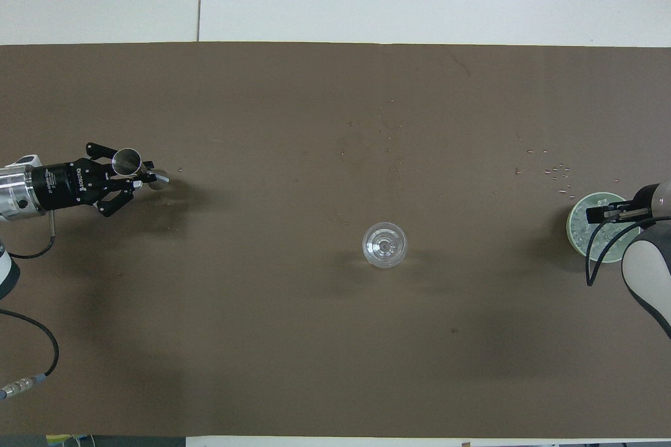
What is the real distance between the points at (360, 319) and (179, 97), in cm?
59.0
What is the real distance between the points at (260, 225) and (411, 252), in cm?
30.8
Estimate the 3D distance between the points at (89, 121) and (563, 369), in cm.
107.6
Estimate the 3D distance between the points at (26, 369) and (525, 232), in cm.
100.7
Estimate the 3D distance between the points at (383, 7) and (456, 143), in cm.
34.0
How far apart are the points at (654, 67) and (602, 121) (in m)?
0.16
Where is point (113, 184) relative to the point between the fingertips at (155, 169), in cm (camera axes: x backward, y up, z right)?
4.2, -3.0, -5.1
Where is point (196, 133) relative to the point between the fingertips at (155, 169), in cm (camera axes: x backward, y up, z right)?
-10.5, 8.9, 3.1
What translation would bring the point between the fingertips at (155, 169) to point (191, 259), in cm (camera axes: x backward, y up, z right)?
-7.1, -16.8, 3.5
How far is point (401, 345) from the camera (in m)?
0.83
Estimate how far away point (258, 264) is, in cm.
84.8
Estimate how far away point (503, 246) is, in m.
0.85
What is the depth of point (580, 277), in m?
0.84
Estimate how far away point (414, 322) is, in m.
0.84
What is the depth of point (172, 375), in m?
0.81
